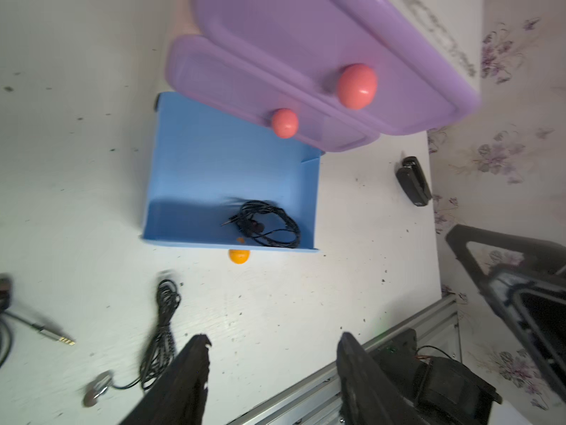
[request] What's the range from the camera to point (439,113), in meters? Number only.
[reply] 0.181
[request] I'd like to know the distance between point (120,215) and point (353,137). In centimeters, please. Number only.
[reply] 24.5
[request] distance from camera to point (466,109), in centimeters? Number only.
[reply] 17.3
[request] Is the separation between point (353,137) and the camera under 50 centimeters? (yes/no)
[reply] Yes
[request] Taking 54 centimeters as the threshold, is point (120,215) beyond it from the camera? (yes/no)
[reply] No
